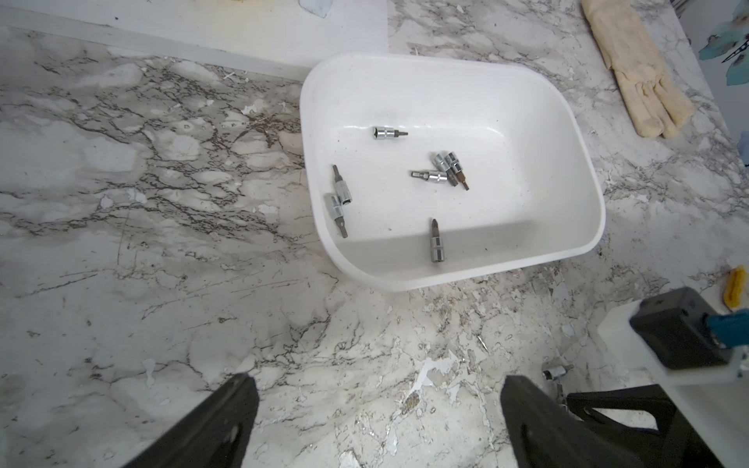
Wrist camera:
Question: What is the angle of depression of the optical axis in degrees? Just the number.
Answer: 68

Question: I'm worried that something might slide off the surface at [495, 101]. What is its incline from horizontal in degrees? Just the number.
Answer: 82

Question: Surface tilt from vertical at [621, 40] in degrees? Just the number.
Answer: 89

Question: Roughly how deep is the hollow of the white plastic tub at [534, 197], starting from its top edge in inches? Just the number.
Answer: 2.5

